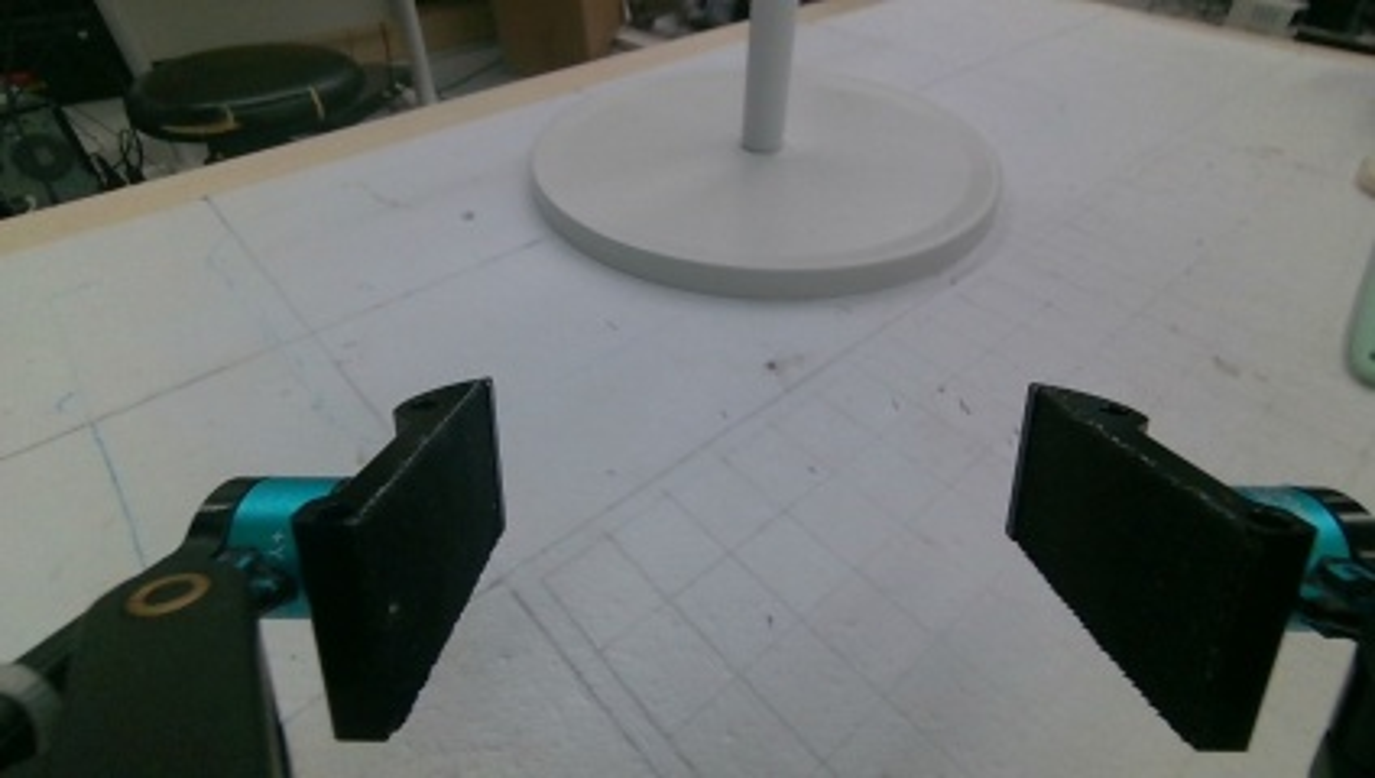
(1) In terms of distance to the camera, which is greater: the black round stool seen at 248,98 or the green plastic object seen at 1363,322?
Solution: The black round stool
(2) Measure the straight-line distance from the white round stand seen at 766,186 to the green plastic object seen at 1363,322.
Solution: 22.2 centimeters
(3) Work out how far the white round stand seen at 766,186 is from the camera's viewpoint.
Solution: 30.0 centimeters
